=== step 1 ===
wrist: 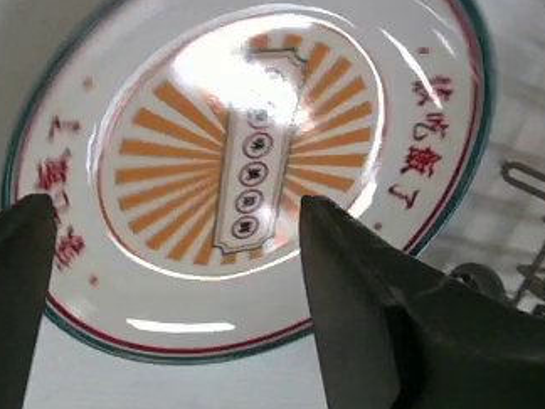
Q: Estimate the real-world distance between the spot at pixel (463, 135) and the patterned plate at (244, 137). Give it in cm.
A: 9.5 centimetres
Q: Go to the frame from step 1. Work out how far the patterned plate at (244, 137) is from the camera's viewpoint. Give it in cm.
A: 25.2 centimetres
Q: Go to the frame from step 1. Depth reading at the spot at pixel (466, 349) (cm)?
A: 6.7 centimetres
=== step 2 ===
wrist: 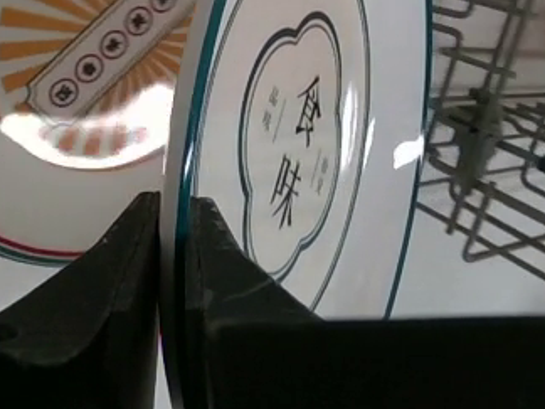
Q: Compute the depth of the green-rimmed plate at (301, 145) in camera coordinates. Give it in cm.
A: 21.0 centimetres
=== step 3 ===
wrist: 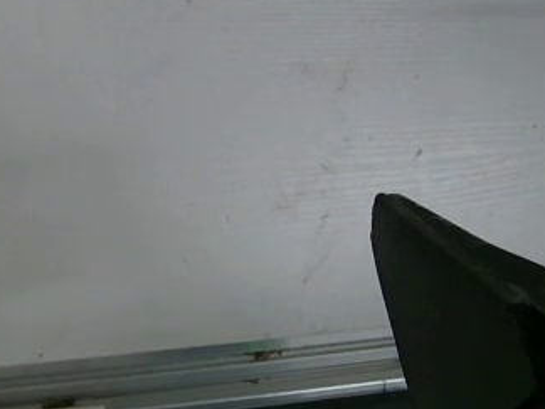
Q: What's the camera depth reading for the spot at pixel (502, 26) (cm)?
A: 37.2 centimetres
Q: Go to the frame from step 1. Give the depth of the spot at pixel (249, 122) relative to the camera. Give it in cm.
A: 25.0 centimetres
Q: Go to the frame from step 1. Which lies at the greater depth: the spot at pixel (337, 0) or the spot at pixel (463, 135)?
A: the spot at pixel (463, 135)
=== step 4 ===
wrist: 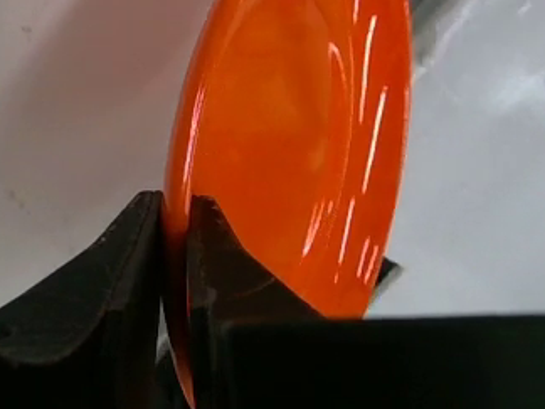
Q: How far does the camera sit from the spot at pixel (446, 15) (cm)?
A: 30.6 centimetres
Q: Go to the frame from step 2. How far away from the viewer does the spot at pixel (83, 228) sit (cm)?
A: 28.3 centimetres
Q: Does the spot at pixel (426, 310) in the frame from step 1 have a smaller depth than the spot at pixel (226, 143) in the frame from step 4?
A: yep
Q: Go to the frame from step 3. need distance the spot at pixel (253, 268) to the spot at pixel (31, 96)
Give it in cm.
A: 16.3 centimetres
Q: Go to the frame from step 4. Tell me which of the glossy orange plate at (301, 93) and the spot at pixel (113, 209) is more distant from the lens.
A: the spot at pixel (113, 209)
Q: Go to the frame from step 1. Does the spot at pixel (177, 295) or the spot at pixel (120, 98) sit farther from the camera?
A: the spot at pixel (177, 295)
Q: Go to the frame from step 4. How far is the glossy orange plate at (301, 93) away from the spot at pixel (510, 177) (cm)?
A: 25.6 centimetres
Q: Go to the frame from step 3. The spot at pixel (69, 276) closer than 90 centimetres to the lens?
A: yep
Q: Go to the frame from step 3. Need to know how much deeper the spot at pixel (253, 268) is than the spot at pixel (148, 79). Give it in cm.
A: 5.7 centimetres
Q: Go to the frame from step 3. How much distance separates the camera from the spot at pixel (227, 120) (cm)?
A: 36.0 centimetres
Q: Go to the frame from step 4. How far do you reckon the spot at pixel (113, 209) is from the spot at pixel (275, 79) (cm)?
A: 11.2 centimetres
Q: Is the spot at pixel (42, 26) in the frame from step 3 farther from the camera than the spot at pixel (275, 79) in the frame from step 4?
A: yep
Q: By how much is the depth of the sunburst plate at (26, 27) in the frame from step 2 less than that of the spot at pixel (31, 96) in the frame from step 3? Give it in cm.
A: 10.3 centimetres
